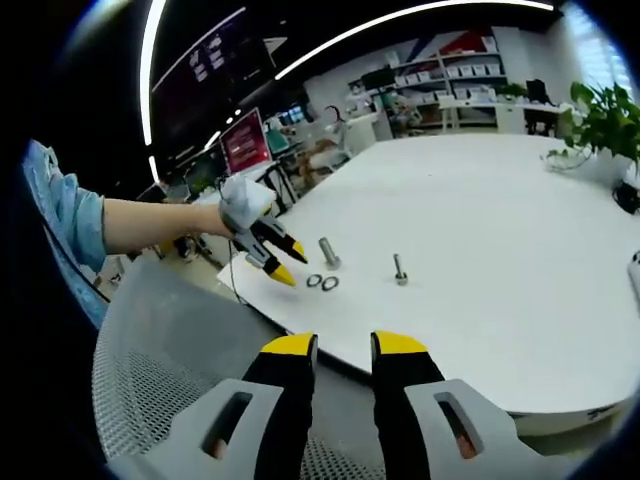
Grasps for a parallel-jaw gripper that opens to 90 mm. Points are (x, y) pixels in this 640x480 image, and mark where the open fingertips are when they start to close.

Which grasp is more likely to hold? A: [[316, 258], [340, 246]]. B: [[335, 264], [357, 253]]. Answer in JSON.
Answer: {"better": "A", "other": "misses"}

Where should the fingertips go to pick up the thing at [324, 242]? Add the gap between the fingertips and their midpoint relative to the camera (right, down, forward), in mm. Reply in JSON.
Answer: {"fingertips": [[315, 259], [340, 244]], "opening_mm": 59, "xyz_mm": [-13, 24, 422]}

